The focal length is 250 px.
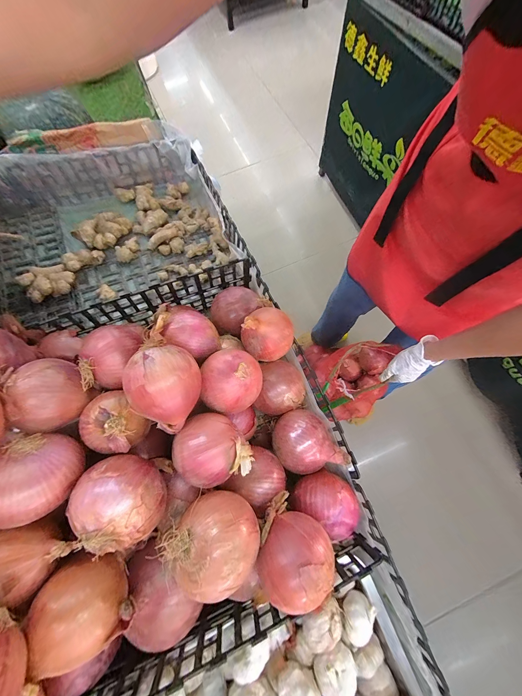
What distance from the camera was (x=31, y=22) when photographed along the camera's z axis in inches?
7.05

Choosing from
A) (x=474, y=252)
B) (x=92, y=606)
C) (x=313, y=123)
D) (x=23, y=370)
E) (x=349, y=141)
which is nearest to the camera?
(x=92, y=606)

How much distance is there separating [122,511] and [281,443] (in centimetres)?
20.4

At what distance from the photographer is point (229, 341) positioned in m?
0.42

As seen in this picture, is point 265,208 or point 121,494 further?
point 265,208

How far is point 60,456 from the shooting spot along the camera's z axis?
10.68 inches

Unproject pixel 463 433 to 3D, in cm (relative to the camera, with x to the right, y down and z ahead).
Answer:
(96.0, 40.5, 120.0)

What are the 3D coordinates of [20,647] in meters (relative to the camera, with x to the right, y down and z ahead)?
(-0.193, 0.240, 0.203)

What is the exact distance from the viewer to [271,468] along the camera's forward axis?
1.140 ft

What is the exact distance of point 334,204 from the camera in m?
1.45

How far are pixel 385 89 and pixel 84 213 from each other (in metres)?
1.10

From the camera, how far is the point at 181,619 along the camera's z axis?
0.913 feet

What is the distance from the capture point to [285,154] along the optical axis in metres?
1.52

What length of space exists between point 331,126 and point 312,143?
552 millimetres

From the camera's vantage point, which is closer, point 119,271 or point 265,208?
point 119,271

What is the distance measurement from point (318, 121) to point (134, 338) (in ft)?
6.96

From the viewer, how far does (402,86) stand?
848mm

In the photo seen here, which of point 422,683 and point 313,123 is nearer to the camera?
point 422,683

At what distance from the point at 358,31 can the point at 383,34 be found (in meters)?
0.14

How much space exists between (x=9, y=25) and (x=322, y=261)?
1.40 meters

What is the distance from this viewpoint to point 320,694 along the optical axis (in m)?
0.28

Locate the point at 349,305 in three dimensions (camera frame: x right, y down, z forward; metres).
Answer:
(0.279, -0.135, 0.794)

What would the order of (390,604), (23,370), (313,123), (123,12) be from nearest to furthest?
(123,12), (23,370), (390,604), (313,123)
